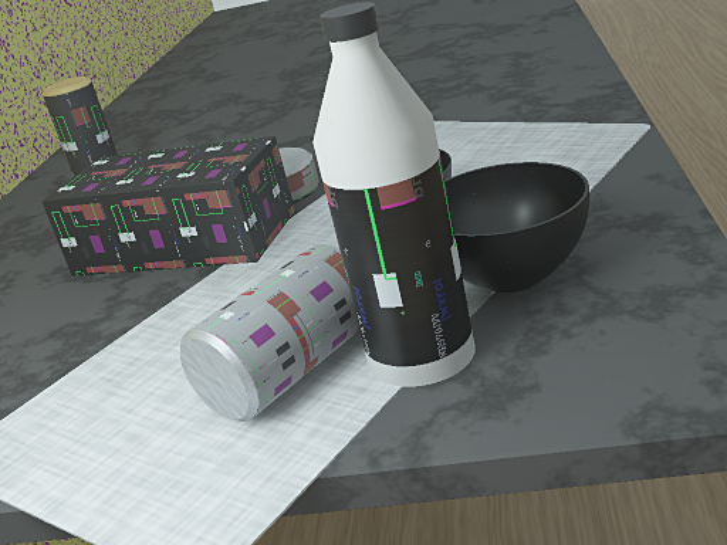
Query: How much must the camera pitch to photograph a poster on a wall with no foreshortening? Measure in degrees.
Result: approx. 26 deg
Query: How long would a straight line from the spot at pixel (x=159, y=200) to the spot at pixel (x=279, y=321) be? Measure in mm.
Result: approx. 261 millimeters
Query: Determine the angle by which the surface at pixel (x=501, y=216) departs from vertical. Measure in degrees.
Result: approx. 33 deg
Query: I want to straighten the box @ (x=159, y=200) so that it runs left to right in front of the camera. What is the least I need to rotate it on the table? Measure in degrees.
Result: approx. 15 deg
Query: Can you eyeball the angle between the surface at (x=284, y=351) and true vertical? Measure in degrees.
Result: approx. 12 deg
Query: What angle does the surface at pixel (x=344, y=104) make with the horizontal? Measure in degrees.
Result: approx. 64 deg
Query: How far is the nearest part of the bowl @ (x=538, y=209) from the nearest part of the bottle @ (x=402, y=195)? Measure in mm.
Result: approx. 14 millimeters
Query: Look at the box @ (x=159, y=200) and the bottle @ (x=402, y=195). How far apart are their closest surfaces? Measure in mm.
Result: approx. 196 millimeters
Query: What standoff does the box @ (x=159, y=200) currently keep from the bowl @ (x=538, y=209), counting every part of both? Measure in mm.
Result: approx. 168 millimeters
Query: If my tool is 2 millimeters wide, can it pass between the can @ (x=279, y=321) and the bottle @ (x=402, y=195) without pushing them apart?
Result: yes
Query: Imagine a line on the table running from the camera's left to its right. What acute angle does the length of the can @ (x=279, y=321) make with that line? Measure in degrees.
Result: approx. 51 deg
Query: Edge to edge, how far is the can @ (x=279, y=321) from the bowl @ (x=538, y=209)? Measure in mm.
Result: approx. 48 millimeters
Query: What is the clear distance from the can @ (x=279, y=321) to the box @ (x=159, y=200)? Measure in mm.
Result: approx. 129 millimeters
